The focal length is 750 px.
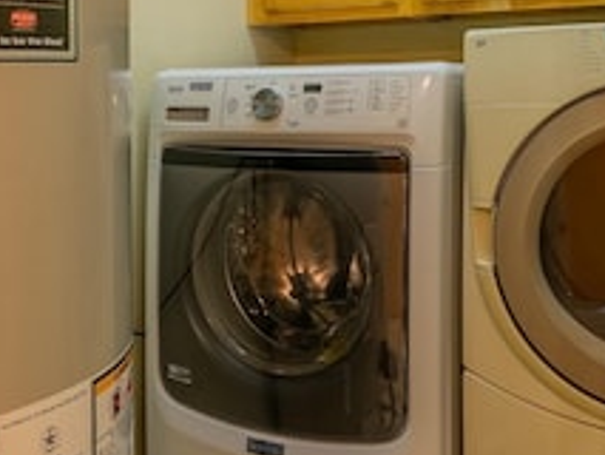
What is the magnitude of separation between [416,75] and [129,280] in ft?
2.51

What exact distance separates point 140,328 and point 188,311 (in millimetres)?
210

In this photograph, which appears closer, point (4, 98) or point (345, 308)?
point (4, 98)

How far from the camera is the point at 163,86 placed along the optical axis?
5.34ft

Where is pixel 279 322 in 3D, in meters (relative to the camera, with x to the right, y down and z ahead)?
(-0.04, 0.20, 1.58)

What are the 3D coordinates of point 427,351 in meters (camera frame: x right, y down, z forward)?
(0.23, 0.23, 1.38)

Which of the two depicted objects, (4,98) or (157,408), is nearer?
(4,98)

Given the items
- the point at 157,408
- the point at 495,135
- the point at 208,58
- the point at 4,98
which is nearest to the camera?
the point at 4,98

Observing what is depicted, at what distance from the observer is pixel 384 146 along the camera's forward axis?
140cm

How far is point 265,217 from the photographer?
1552mm

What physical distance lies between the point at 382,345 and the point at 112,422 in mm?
721

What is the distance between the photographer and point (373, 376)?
1.41 meters

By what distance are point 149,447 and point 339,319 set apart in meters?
0.56

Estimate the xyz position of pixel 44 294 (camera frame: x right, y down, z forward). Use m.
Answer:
(-0.22, 0.06, 0.68)

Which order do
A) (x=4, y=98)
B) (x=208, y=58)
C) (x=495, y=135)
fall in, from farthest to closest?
1. (x=208, y=58)
2. (x=495, y=135)
3. (x=4, y=98)

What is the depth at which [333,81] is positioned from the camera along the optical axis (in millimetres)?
1421

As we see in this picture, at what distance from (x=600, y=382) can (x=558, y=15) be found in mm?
1096

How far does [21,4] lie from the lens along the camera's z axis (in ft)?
2.09

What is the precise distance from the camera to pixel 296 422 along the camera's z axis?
1475 millimetres

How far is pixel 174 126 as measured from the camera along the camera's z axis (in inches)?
62.8

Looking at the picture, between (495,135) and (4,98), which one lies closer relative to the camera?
(4,98)

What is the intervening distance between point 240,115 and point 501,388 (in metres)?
0.73

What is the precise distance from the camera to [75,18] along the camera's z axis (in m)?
0.68
